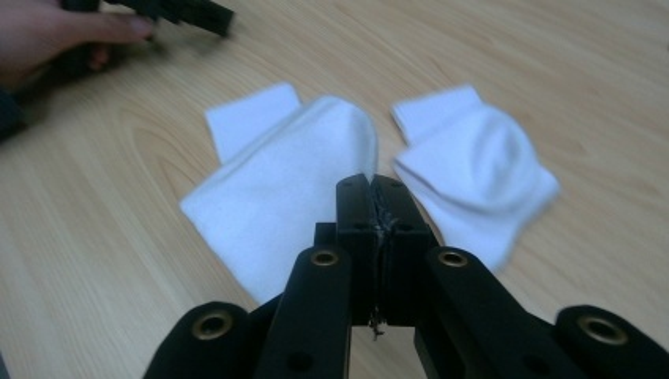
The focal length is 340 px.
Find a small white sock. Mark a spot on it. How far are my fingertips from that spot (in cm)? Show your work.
Where the fingertips would meet: at (361, 209), depth ≈ 11.2 cm
Small white sock: at (470, 169), depth ≈ 21.4 cm
Forward = object depth − fingertip depth = 21.4 − 11.2 = 10.2 cm
Right of the fingertips ≈ 7.7 cm
Down from the fingertips ≈ -1.9 cm
Total distance = √(forward² + right² + down²) = √(10.2² + 7.7² + (-1.9)²) = 12.9 cm
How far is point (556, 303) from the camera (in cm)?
19.1
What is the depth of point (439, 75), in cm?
28.8
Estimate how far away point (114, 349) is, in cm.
18.2
